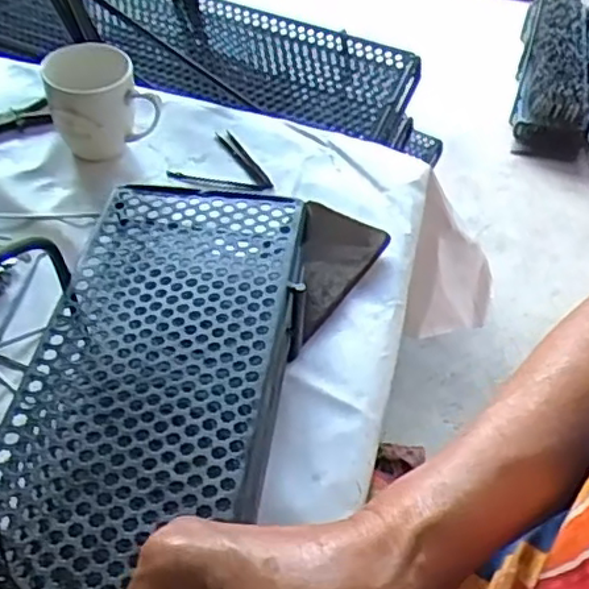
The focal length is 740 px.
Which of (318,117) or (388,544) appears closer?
(388,544)

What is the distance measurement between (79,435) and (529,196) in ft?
4.61

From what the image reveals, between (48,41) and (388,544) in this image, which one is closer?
(388,544)

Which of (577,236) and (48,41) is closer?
(48,41)

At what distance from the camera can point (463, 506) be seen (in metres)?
0.27

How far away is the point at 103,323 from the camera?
0.47m

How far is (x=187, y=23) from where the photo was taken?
38.48 inches

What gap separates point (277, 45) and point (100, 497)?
0.68m

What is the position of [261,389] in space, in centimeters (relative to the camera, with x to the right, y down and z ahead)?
(-1.9, 5.5, 43.0)

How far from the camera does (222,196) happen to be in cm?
55.3

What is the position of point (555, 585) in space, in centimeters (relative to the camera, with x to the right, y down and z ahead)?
(8.8, 9.9, 25.2)

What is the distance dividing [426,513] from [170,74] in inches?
30.27

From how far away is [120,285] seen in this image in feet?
1.63

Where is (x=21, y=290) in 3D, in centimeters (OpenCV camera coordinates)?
(-22.4, -0.3, 60.6)

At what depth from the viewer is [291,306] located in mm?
501

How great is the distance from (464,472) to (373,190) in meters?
0.46

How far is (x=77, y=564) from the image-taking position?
14.00 inches

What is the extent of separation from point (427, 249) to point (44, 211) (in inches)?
14.97

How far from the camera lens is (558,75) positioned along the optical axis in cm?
177.8

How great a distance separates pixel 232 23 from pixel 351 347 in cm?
53.4

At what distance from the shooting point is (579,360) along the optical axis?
1.011 ft

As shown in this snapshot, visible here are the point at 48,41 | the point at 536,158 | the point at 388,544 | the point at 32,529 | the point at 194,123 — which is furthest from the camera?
the point at 536,158

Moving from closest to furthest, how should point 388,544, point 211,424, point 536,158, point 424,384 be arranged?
1. point 388,544
2. point 211,424
3. point 424,384
4. point 536,158
